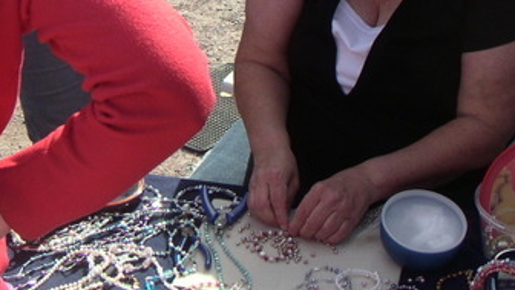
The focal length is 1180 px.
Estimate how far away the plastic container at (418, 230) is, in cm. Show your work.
Endpoints: (379, 230), (467, 230)
Actual size ≈ 11.8 cm
Size in pixels = 467 − 379 = 88 px
Depth = focal length × actual size / size in pixels = 1180 × 11.8 / 88 = 158.2 cm
